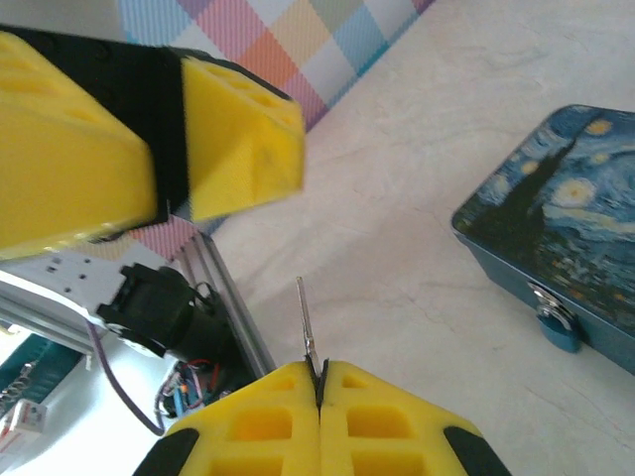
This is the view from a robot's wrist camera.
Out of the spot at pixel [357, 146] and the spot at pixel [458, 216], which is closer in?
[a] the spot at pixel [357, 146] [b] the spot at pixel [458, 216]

b

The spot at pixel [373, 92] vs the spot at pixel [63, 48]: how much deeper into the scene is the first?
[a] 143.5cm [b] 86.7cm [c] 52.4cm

c

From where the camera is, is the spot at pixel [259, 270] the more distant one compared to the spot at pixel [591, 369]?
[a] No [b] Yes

b

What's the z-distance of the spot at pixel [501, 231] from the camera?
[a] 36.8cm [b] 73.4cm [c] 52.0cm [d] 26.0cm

d

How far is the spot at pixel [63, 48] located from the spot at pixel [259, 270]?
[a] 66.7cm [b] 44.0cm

b

